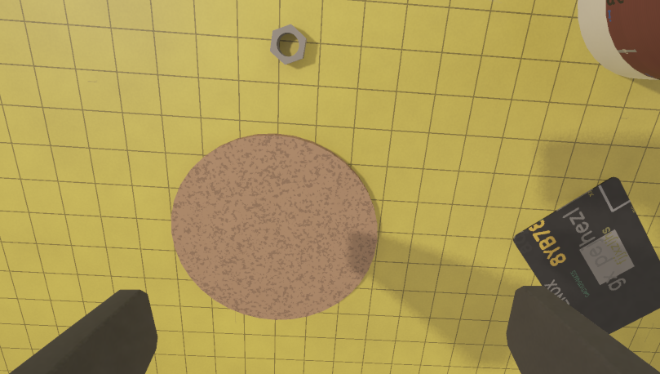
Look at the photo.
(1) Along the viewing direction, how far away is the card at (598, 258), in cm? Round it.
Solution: I'd say 17 cm.
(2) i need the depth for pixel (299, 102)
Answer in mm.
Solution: Close to 150 mm.
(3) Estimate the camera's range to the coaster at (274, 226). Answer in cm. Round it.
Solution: About 16 cm.
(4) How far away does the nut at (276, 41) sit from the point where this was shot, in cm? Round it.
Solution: Roughly 14 cm.
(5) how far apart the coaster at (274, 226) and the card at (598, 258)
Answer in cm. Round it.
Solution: Straight line: 16 cm.
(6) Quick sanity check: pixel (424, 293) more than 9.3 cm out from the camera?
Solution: Yes
